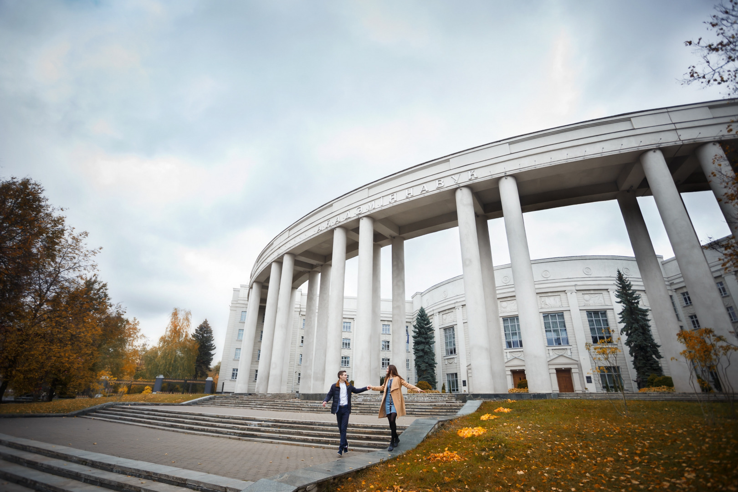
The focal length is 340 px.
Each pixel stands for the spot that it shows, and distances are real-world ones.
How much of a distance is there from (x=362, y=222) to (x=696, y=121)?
638 inches

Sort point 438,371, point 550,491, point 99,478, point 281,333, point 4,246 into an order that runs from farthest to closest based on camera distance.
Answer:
1. point 438,371
2. point 281,333
3. point 4,246
4. point 99,478
5. point 550,491

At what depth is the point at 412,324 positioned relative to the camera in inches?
1638

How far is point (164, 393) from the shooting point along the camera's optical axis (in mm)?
27531

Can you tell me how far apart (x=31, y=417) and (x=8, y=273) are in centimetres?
589

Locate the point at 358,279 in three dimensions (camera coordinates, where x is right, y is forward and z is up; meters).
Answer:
(-0.63, 19.66, -1.96)

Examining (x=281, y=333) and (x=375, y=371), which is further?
(x=281, y=333)

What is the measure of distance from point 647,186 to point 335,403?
757 inches

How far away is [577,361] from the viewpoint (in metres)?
28.0

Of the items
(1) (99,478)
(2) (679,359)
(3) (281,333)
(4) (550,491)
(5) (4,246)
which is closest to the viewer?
(4) (550,491)

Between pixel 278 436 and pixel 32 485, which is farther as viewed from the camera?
pixel 278 436

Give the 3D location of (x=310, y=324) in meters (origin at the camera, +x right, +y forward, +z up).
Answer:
(-4.89, 27.80, -6.48)

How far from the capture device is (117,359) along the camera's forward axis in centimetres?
2989

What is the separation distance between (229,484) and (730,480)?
204 inches

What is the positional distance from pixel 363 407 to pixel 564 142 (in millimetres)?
15040

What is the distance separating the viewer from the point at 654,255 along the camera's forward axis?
16281 mm

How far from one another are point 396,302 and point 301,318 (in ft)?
76.5

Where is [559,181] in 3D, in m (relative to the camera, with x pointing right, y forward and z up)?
(10.02, 17.66, 3.42)

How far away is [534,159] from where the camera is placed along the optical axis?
52.9 feet

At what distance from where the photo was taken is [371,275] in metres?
19.8

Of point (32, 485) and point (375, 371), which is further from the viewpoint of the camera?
point (375, 371)

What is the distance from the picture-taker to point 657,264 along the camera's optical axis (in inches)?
624

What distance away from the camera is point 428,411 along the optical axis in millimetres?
11914
